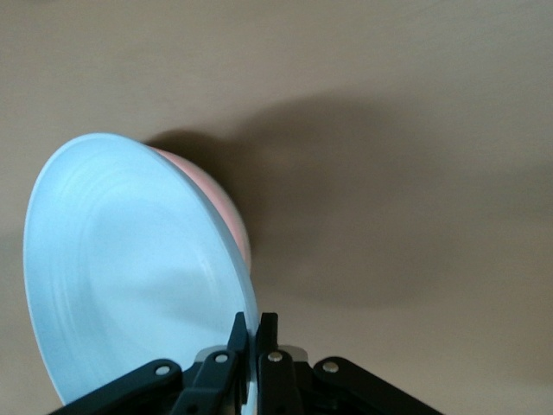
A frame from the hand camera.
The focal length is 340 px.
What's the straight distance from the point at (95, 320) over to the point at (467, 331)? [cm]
30.7
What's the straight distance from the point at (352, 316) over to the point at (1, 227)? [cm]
44.0
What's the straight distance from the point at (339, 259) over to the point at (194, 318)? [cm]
14.4
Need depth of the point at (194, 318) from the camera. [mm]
219
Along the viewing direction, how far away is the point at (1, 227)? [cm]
41.8
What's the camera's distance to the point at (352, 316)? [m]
0.327
